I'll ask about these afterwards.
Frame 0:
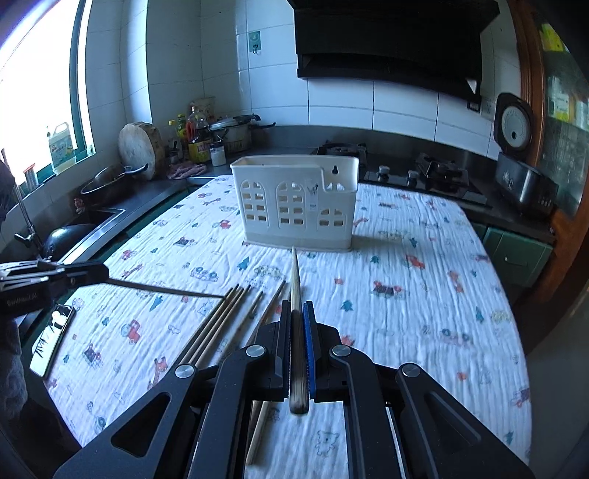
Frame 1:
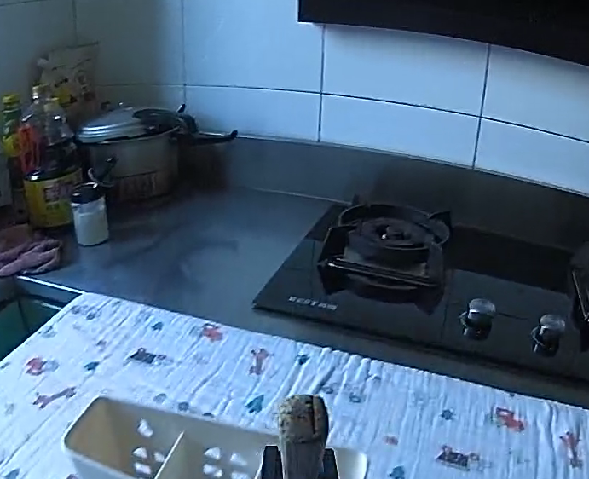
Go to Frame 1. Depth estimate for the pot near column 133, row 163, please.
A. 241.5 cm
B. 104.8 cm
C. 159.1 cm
B
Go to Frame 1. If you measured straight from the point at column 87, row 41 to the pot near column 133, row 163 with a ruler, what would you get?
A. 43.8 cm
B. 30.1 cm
A
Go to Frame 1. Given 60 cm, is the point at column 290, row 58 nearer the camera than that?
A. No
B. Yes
A
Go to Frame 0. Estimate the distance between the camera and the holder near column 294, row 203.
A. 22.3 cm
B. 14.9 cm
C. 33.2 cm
C
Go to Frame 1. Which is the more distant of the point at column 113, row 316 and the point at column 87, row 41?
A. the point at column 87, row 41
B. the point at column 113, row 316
A
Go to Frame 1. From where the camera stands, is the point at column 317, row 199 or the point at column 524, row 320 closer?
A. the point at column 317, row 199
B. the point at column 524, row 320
B
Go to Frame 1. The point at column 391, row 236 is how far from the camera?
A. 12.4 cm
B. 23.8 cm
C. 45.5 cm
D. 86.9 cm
D
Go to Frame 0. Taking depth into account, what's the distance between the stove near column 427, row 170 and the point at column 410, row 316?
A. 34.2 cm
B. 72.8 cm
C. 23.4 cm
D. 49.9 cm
B
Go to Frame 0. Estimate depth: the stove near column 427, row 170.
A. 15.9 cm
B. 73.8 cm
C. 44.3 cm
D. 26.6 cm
B
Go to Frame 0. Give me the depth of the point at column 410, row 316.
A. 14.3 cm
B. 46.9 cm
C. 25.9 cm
C
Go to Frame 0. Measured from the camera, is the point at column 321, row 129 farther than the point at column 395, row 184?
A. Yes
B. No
A
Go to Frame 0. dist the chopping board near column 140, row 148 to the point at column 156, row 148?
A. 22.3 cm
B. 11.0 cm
B
